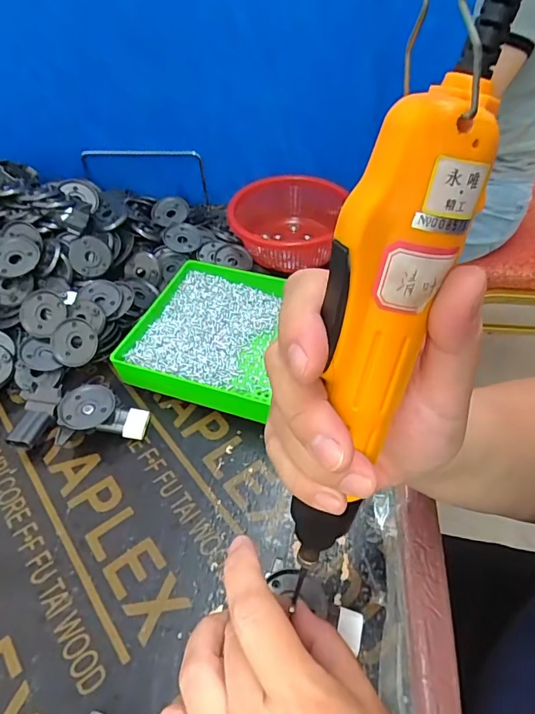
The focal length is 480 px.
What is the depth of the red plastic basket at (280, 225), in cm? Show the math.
Edges: (227, 208), (341, 208)
Actual size ≈ 13.5 cm
Size in pixels = 341 - 227 = 114 px
Distance = focal length * actual size / size in pixels = 480 * 13.5 / 114 = 56.8 cm
